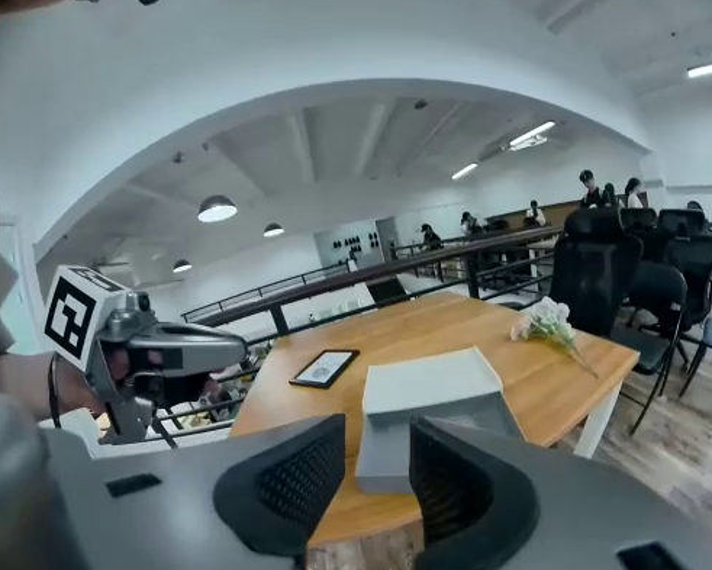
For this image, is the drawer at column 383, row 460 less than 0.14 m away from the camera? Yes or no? No
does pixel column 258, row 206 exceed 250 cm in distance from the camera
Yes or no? Yes
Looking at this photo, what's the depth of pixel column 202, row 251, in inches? The depth is 216.6 in.
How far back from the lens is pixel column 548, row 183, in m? 3.549 m, roughly.
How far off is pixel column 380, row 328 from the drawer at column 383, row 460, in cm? Approximately 63.5 cm.
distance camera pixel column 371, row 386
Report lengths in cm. 39.6 cm or so.
